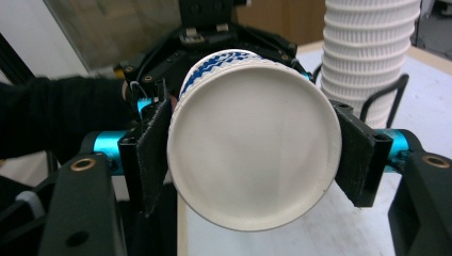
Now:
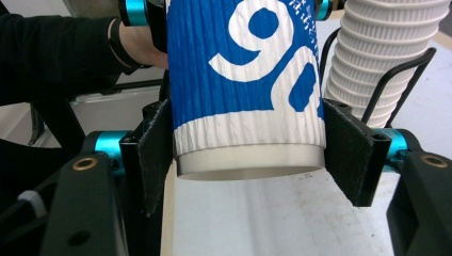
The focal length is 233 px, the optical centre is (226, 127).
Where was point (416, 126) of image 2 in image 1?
hidden
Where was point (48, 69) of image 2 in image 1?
[69, 121]
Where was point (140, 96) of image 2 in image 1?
hidden
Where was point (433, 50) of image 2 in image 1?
[406, 76]
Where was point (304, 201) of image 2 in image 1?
[311, 224]
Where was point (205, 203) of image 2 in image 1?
[216, 234]
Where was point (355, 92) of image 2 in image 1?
hidden
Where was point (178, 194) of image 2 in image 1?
[191, 228]
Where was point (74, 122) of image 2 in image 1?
hidden
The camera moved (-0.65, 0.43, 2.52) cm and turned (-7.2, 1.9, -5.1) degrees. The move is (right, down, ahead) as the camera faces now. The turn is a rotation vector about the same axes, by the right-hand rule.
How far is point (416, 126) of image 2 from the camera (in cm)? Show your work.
Match in image 1: hidden, so can't triangulate
Depth by eye: about 31.0 cm
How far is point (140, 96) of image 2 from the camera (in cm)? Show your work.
Match in image 1: hidden, so can't triangulate
Depth by eye: about 142.3 cm
